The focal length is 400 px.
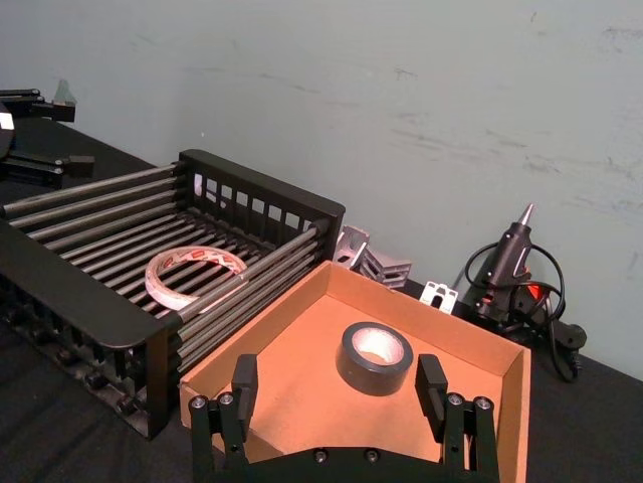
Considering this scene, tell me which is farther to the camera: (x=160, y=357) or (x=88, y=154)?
(x=88, y=154)

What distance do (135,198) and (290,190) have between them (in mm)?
169

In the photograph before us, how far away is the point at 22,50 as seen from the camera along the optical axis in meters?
0.734

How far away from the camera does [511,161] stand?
0.392 meters

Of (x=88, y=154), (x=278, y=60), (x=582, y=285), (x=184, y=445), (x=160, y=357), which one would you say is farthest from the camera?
(x=88, y=154)

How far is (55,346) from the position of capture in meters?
0.292

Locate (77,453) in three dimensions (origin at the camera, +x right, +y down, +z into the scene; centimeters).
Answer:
(-14.7, 12.3, 23.3)

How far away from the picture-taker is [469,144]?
1.336 feet

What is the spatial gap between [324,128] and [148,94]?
0.317 m

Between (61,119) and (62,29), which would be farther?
(62,29)

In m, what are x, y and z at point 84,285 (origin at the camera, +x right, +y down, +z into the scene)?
(-0.141, 0.022, 0.232)

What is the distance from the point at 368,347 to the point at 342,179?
0.230 metres

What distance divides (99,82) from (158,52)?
15.7 cm

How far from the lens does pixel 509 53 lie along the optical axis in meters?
0.364

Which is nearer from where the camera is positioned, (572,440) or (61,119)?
(572,440)

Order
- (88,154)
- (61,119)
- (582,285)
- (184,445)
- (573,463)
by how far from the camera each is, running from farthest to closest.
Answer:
1. (88,154)
2. (582,285)
3. (61,119)
4. (573,463)
5. (184,445)

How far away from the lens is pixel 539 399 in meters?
0.340

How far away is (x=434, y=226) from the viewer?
455 millimetres

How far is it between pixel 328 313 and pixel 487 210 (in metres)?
0.201

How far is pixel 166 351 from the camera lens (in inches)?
8.90

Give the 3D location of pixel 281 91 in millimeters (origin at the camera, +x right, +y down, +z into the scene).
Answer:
(-53, -197, 497)

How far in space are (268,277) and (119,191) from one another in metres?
0.200

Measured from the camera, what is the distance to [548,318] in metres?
0.370
